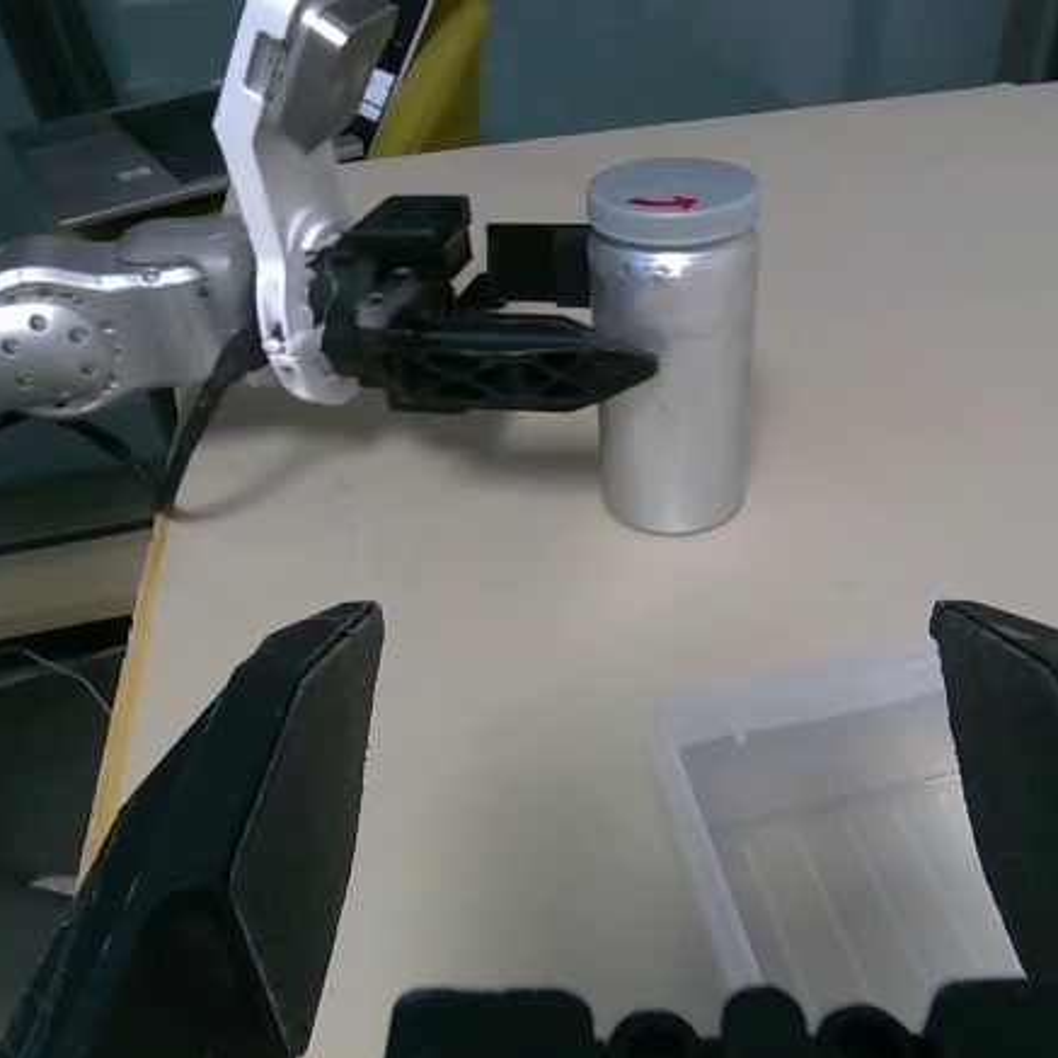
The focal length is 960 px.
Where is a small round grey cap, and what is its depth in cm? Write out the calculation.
Location: (662, 199)
Endpoints: (587, 202), (759, 202)
Size in the image = 759 - 587 = 172 px
Physical size ≈ 5.2 cm
Depth = focal length · physical size / size in the image = 960 · 5.2 / 172 = 29.0 cm
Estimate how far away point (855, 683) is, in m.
0.242
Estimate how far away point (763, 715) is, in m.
0.237
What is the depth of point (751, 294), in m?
0.306
